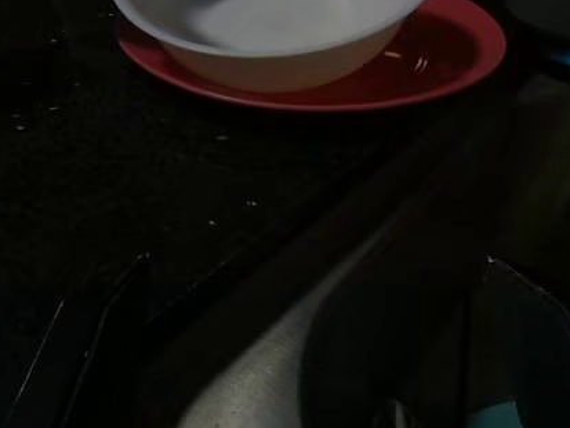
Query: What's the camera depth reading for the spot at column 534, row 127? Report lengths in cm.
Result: 35.9 centimetres.
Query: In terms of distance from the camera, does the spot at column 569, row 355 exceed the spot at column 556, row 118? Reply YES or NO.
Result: NO.
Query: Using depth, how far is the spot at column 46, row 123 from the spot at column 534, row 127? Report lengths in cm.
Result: 29.1 centimetres.
